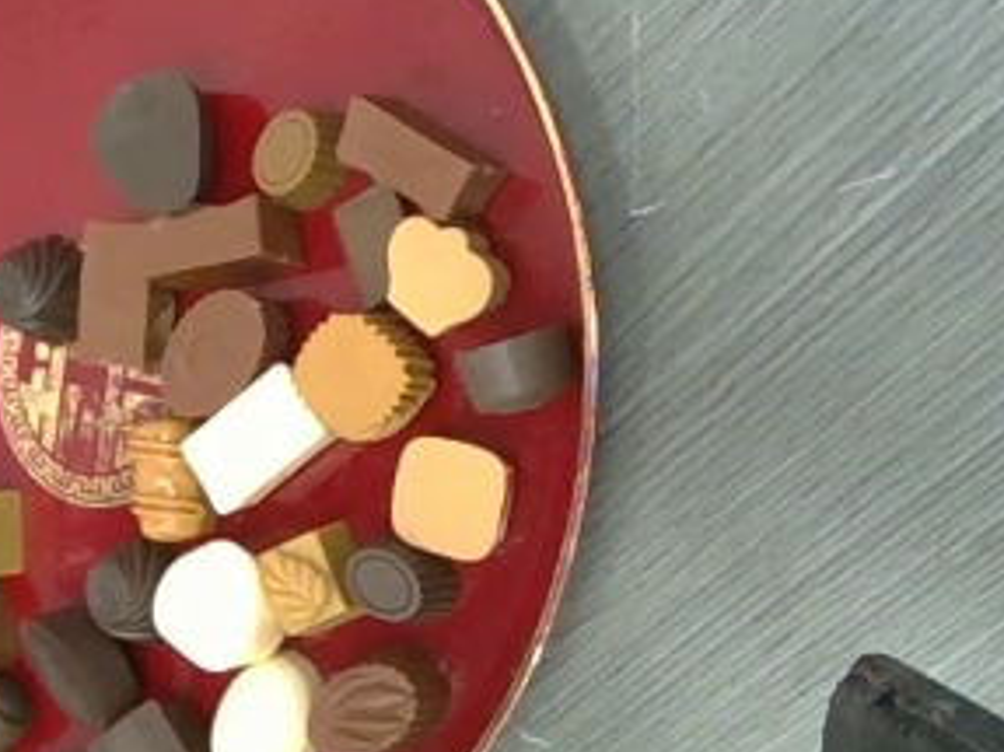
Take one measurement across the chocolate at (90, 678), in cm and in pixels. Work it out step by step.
Physical size ≈ 3.2 cm
Opposite edges: (43, 616), (117, 714)
Size in the image = √((117 - 43)² + (714 - 616)²) = 123 px
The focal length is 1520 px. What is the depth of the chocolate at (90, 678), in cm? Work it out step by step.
Distance = focal length · physical size / size in the image = 1520 · 3.2 / 123 = 39.5 cm
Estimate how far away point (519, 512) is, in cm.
34.9
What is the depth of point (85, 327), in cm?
38.7
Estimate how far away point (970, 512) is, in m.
0.309
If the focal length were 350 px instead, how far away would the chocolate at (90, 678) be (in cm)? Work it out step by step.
Distance = focal length · physical size / size in the image = 350 · 3.2 / 123 = 9.1 cm
